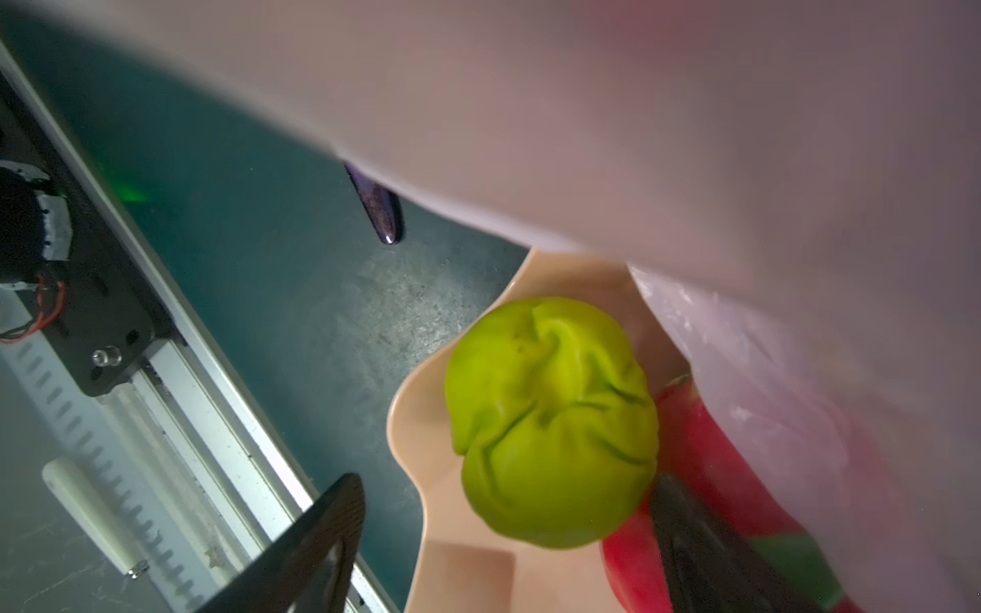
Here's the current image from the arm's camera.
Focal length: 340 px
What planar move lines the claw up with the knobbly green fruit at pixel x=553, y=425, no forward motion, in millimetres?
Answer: Right 14 mm; up 23 mm
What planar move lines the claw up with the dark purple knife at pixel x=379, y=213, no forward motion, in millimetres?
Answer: Left 62 mm; up 43 mm
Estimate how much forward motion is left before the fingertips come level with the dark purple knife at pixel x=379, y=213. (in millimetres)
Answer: Approximately 120 mm
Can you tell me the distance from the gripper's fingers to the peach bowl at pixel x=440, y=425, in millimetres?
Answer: Approximately 42 mm
